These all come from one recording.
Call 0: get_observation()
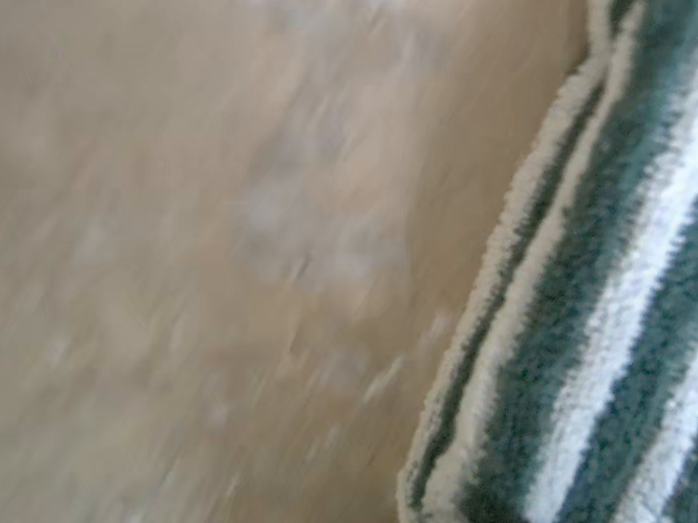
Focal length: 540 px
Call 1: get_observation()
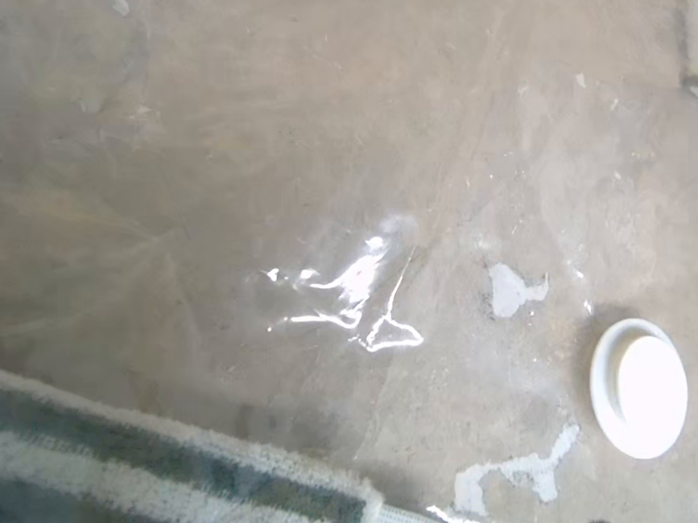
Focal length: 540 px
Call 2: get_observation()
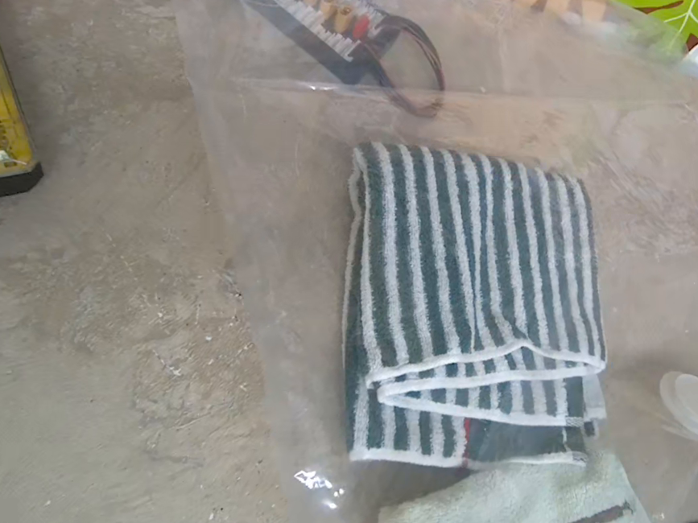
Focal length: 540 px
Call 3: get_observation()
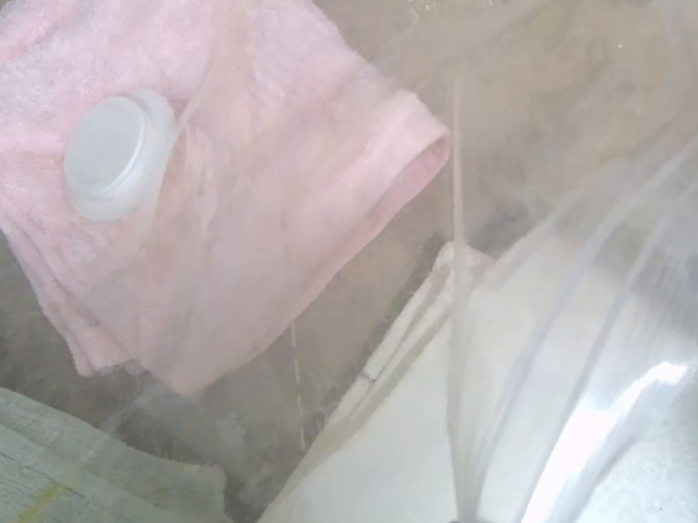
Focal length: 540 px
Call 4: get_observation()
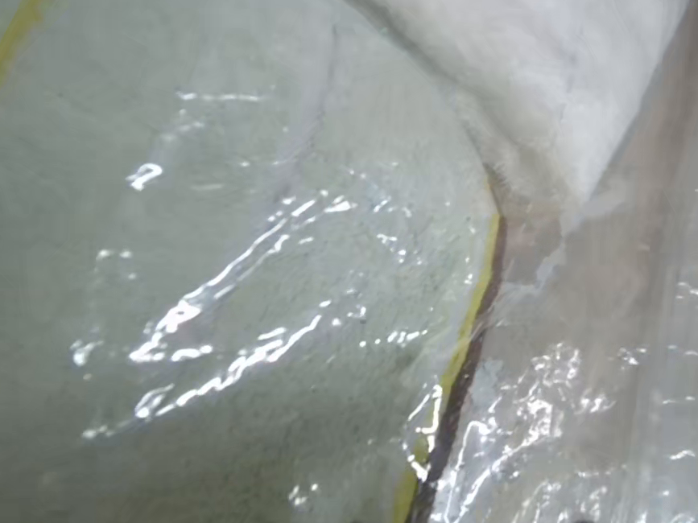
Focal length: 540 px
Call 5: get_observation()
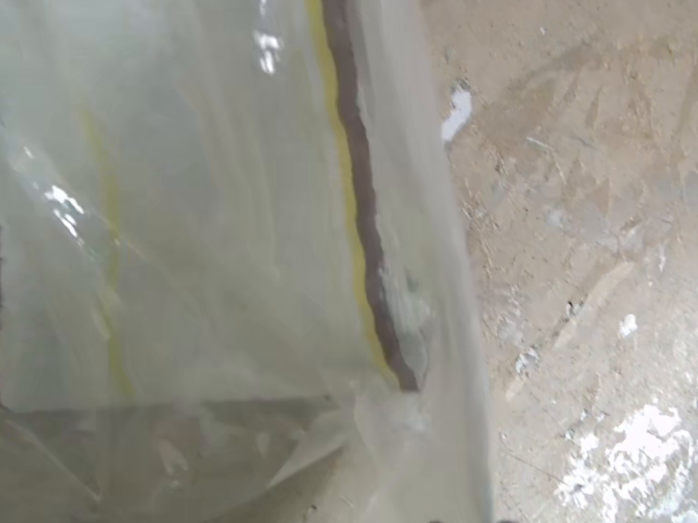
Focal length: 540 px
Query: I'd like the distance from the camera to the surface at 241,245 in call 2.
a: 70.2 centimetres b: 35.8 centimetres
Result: b: 35.8 centimetres
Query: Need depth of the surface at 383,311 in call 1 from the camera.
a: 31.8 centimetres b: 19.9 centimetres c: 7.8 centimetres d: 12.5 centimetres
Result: b: 19.9 centimetres
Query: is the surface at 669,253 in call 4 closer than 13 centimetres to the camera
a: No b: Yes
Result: a: No
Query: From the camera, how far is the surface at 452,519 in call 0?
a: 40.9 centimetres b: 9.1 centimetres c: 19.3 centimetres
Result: b: 9.1 centimetres
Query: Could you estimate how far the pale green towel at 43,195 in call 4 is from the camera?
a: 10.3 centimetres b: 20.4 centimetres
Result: a: 10.3 centimetres
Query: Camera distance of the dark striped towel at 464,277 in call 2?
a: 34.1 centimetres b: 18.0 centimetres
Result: a: 34.1 centimetres
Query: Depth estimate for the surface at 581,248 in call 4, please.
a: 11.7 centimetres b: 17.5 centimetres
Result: b: 17.5 centimetres
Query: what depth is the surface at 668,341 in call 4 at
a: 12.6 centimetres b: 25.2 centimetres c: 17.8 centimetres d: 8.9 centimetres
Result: c: 17.8 centimetres
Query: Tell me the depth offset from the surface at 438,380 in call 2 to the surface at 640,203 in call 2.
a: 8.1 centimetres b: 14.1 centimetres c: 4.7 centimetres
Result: b: 14.1 centimetres
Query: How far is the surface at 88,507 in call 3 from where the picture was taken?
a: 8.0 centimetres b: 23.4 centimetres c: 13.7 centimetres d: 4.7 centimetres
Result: b: 23.4 centimetres
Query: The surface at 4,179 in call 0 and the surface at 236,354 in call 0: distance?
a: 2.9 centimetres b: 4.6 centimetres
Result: b: 4.6 centimetres
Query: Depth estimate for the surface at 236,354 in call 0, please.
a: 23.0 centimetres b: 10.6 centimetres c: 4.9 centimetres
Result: b: 10.6 centimetres
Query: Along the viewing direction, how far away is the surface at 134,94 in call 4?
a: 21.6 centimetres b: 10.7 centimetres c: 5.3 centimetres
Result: b: 10.7 centimetres
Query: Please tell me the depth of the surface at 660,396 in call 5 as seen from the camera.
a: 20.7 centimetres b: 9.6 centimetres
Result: a: 20.7 centimetres
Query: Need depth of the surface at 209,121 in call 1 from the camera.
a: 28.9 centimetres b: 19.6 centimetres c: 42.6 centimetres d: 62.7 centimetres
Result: b: 19.6 centimetres
